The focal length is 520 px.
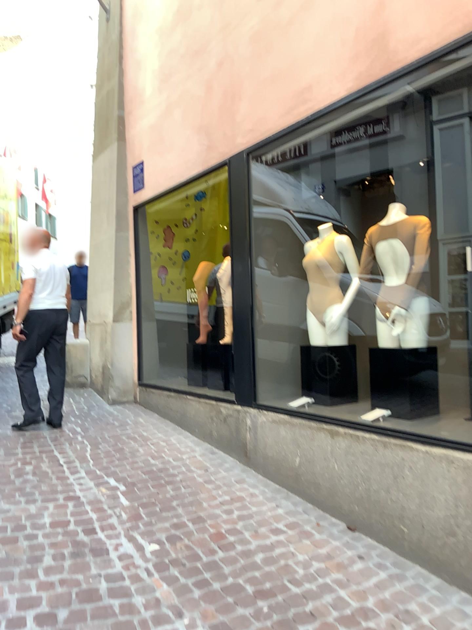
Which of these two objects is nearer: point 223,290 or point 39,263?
point 223,290

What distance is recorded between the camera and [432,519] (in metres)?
2.44

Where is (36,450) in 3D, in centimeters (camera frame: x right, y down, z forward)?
(-147, 101, 384)

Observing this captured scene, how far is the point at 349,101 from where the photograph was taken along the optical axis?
9.45 ft

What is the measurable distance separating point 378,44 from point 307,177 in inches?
55.1

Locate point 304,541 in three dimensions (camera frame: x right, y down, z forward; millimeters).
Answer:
(352, 1182, 2707)

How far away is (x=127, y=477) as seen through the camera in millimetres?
3432

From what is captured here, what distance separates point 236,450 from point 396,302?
1648 mm

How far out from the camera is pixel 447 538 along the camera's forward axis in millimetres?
2379

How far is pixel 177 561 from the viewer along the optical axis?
2.50 meters

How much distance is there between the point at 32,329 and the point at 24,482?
1410mm

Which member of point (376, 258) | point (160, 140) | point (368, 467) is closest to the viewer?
point (368, 467)

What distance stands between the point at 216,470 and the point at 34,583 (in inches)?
60.5

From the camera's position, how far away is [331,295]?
11.5 feet

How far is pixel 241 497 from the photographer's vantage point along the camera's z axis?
3.20 m

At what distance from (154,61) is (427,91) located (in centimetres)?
304

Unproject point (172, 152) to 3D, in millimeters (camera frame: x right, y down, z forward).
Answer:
(-570, -1409, 4586)

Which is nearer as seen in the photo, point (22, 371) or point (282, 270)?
point (282, 270)

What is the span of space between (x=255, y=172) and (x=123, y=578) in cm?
270

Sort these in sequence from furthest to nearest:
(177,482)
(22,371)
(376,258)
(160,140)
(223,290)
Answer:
(160,140), (22,371), (223,290), (177,482), (376,258)

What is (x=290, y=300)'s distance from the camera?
3871 millimetres

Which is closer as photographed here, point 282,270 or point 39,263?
point 282,270

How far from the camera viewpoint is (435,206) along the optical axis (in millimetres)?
3295
